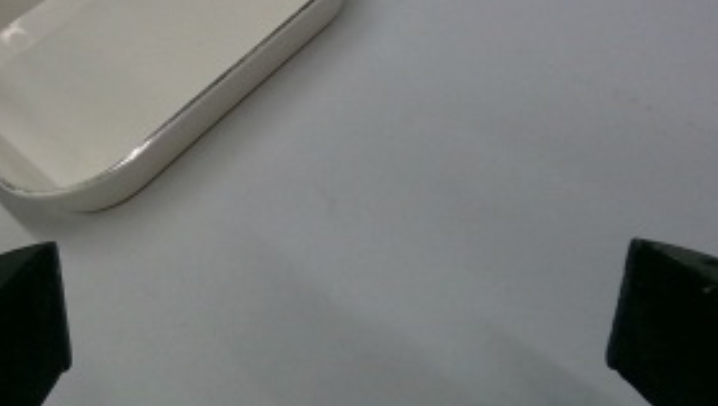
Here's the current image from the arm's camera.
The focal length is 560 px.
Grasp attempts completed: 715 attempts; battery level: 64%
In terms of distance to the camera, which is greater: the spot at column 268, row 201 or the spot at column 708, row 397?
the spot at column 268, row 201
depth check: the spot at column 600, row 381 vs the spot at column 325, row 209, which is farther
the spot at column 325, row 209
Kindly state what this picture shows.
The picture shows a plain, light-coloured surface viewed from between two gripper fingers, with part of a shallow, off-white container in one corner.
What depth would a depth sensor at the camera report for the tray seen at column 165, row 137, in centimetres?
roughly 15.9 centimeters
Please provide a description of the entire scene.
A shallow, pale container with a rounded corner and a dark line along its rim lies partly in view at the upper left of a plain, light grey surface. Two dark gripper fingers appear at the lower left and lower right edges, and the surface between them is empty.
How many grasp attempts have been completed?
715 attempts
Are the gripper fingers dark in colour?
Yes, they are dark.
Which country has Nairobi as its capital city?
Nairobi is the capital city of Kenya.
